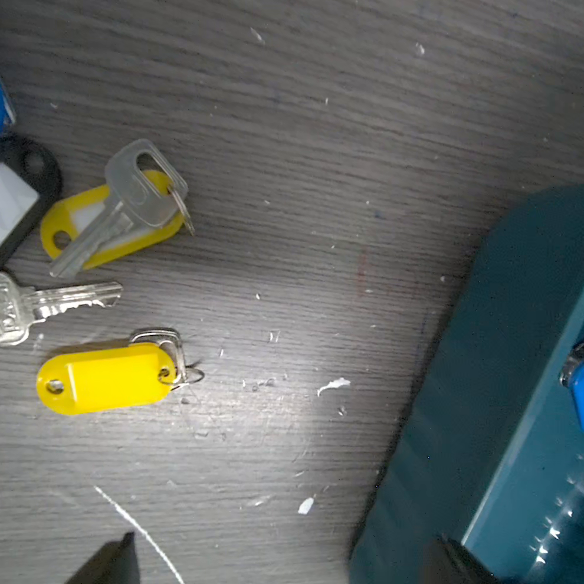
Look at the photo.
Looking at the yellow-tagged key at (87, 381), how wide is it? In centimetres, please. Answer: 2.1 centimeters
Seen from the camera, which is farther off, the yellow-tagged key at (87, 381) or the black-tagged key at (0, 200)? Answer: the yellow-tagged key
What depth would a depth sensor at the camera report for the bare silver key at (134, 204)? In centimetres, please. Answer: 13.3 centimeters
